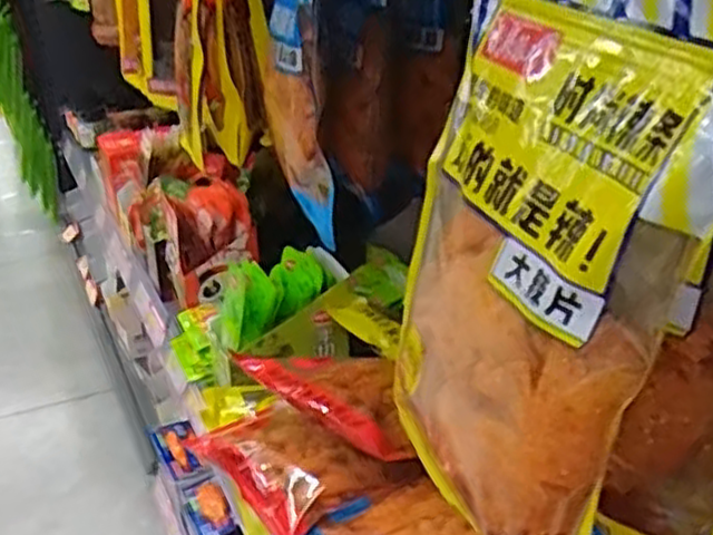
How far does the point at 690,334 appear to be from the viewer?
36.3cm

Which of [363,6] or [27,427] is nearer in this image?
[363,6]

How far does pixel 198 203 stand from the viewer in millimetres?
1084

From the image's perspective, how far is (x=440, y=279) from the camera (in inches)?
17.78

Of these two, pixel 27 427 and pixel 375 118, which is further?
pixel 27 427

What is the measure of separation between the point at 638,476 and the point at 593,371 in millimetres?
104

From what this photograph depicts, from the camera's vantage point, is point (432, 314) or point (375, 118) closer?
point (432, 314)

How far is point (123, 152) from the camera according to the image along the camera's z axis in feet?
4.642

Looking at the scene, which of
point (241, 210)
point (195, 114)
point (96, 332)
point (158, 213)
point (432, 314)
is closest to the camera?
point (432, 314)

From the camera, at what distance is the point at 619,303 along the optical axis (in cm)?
33.4

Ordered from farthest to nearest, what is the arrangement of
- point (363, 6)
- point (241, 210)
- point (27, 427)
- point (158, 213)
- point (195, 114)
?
point (27, 427) → point (158, 213) → point (241, 210) → point (195, 114) → point (363, 6)

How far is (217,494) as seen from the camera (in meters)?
0.975

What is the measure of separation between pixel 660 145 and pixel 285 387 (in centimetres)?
43.6

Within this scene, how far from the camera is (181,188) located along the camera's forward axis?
1135 mm

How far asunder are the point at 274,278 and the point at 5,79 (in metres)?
1.407

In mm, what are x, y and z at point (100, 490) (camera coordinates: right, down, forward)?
(-427, 373, 1291)

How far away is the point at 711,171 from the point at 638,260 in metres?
0.039

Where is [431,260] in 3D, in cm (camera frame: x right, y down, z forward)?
(4.0, -0.2, 47.7)

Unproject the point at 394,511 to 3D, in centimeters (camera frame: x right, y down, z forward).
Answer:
(3.0, 18.9, 62.8)

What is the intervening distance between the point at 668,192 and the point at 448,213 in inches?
5.90

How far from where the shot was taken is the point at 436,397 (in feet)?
1.494

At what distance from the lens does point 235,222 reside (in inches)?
40.78

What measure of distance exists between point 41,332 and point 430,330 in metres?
1.565
